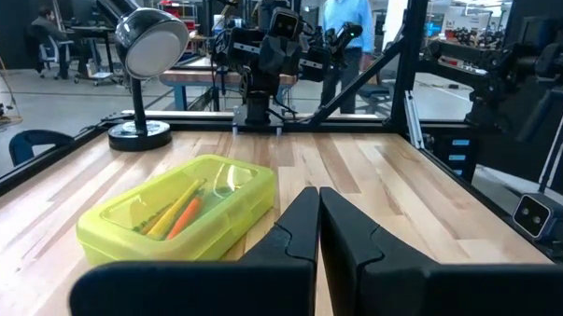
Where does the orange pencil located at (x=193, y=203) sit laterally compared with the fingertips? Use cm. 15.1cm to the left
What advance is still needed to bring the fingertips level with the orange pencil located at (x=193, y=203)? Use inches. 10.7in
